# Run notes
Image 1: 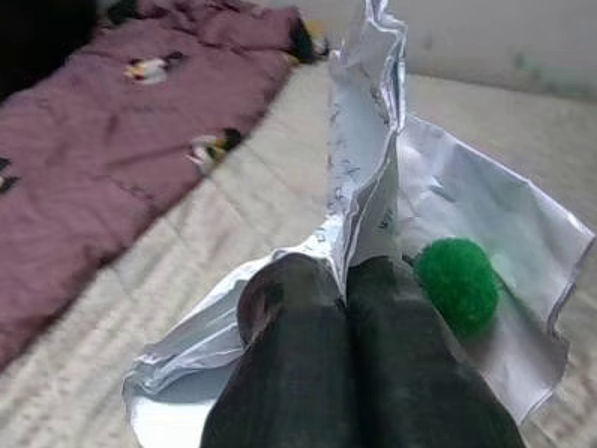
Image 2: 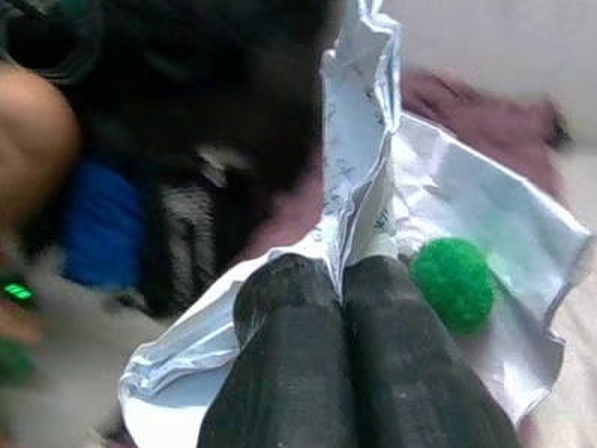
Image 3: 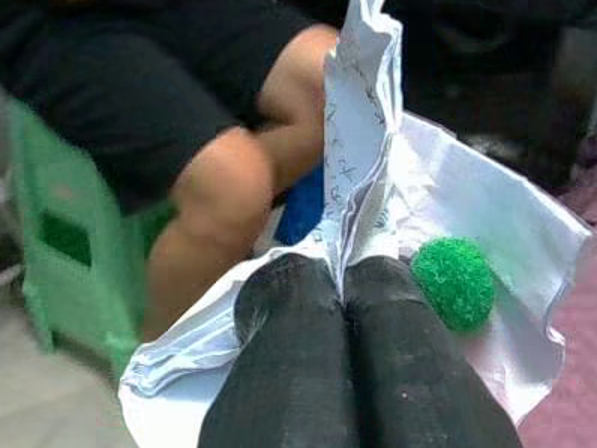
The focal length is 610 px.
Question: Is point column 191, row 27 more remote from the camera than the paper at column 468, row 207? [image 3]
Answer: yes

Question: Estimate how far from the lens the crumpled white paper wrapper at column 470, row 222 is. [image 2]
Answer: 0.122 metres, roughly.

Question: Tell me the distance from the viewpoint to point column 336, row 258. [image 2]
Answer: Roughly 0.104 metres from the viewpoint.

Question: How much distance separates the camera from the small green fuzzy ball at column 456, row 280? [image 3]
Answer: 0.113 metres from the camera.

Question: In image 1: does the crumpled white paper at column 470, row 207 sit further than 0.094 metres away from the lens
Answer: yes

